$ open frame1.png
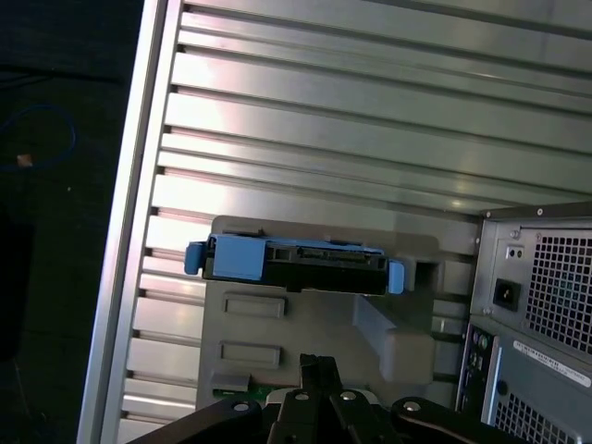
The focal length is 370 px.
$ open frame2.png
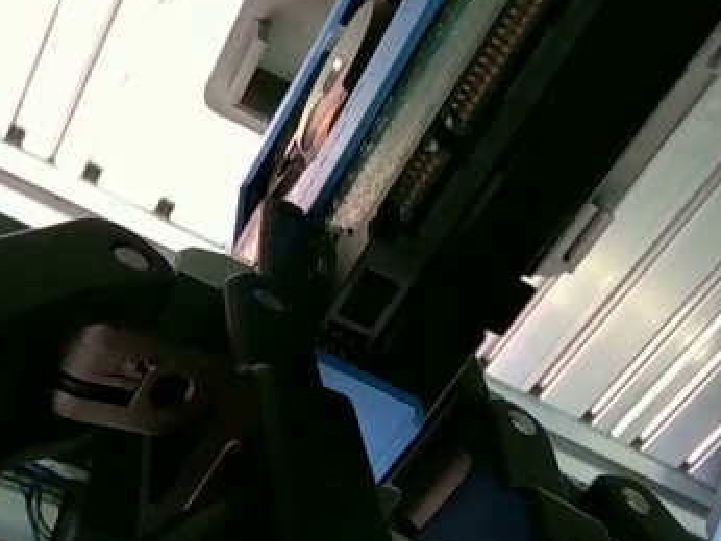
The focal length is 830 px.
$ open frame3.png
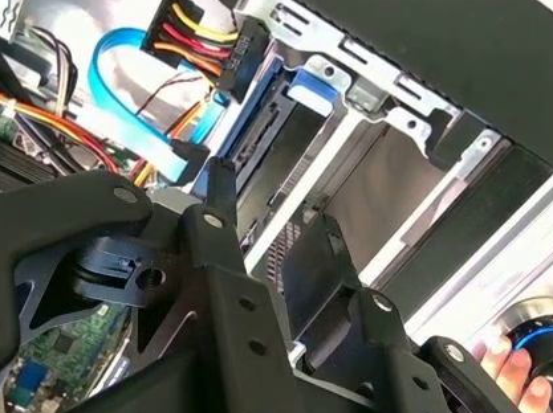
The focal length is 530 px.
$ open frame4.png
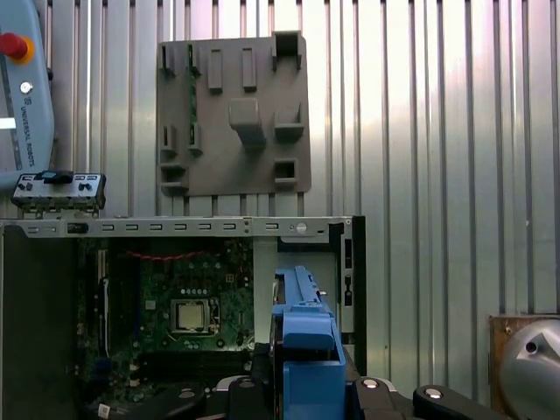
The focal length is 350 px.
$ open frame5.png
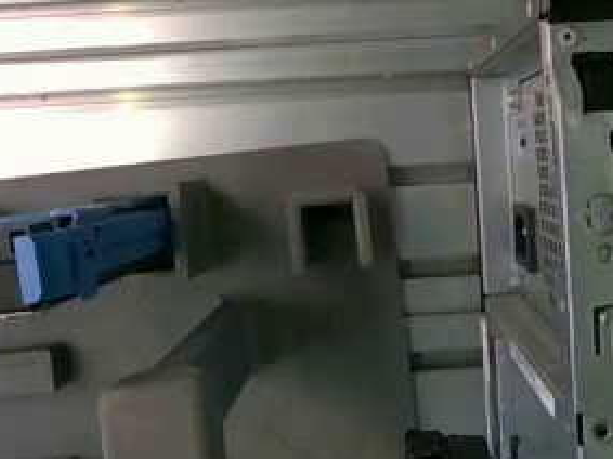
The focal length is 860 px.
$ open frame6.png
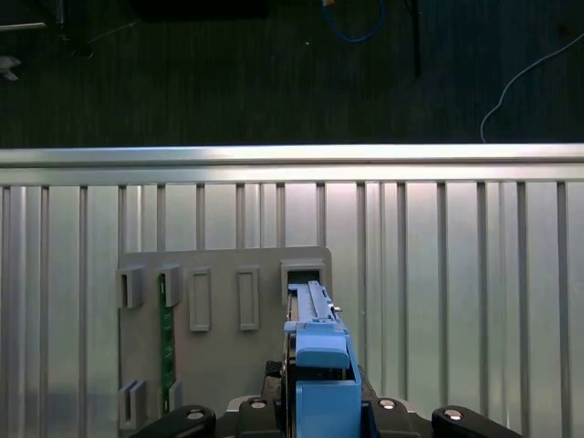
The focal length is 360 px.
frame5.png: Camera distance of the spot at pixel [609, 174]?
about 0.192 meters

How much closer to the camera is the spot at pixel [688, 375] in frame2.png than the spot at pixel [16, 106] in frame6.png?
0.681 meters

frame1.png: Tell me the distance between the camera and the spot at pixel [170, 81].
about 0.350 meters

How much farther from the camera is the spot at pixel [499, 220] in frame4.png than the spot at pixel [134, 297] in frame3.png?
0.361 meters

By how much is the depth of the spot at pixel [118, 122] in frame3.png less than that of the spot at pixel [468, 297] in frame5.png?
0.212 meters

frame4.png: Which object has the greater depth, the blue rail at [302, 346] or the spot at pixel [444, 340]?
the spot at pixel [444, 340]

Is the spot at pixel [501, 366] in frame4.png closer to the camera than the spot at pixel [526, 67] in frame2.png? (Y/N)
N

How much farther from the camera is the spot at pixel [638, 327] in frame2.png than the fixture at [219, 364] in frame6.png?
0.131 meters

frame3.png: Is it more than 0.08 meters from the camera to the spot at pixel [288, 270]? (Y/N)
Y

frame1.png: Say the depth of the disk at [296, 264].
about 0.195 meters

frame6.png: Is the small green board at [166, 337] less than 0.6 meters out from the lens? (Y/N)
Y

